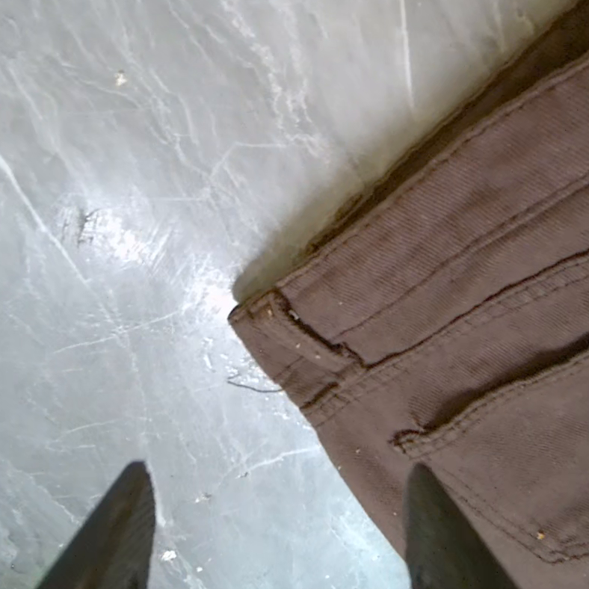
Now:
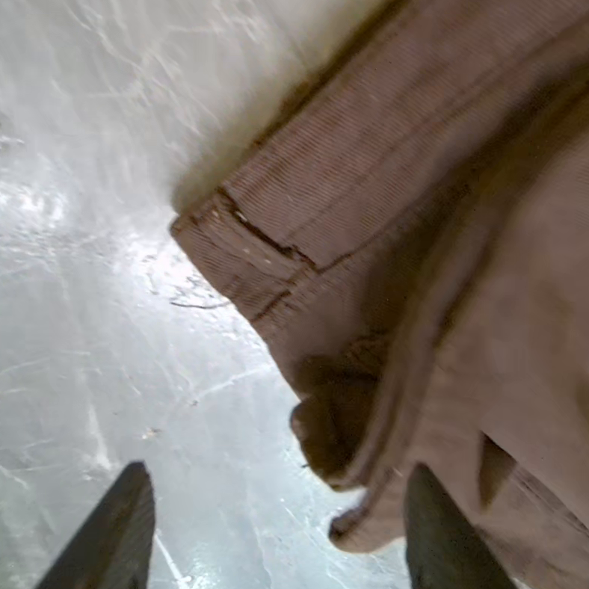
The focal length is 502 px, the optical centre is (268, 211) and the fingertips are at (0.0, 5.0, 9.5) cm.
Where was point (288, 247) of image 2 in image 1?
[338, 344]
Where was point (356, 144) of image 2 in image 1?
[405, 258]
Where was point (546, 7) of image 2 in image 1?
out of view
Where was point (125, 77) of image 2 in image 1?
[196, 184]
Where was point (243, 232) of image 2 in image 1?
[294, 330]
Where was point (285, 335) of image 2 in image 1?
[334, 424]
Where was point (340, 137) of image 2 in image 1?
[390, 252]
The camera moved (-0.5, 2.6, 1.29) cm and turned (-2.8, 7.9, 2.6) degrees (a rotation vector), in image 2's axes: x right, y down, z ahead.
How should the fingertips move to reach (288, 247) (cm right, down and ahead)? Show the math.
Match in image 1: (338, 344)
Lens distortion: small, but non-square pixels can throw off triangulation
Depth ≈ 19.3 cm
Right of the camera = (x - centre x) · depth / focal length = (288 - 268) · 19.3 / 502 = 0.8 cm
Down from the camera = (y - centre y) · depth / focal length = (247 - 211) · 19.3 / 502 = 1.4 cm
Offset = (right, down, depth) - fingertips = (0.8, 1.4, 19.3) - (0.0, 5.0, 9.5) = (0.8, -3.6, 9.8) cm
Would the fingertips close on that exact spot? no
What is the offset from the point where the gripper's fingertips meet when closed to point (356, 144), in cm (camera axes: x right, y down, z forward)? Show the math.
Match in image 1: (405, 258)
Lens distortion: small, but non-square pixels can throw off triangulation
Depth ≈ 17.6 cm
Right of the camera = (x - centre x) · depth / focal length = (356 - 268) · 17.6 / 502 = 3.1 cm
Down from the camera = (y - centre y) · depth / focal length = (144 - 211) · 17.6 / 502 = -2.3 cm
Offset = (right, down, depth) - fingertips = (3.1, -2.3, 17.6) - (0.0, 5.0, 9.5) = (3.1, -7.3, 8.1) cm
Would the fingertips close on that exact spot? no
